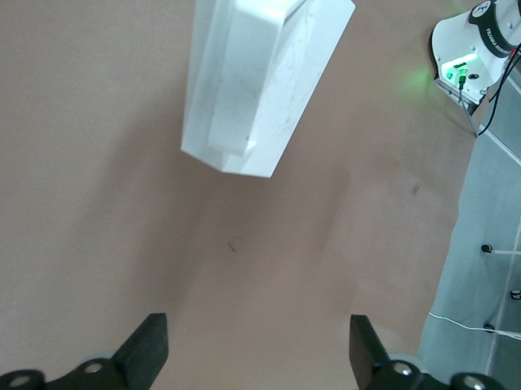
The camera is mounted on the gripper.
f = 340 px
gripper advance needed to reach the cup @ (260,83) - 37 mm.
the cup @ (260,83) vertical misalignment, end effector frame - Up by 132 mm.
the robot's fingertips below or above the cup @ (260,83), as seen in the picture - Below.
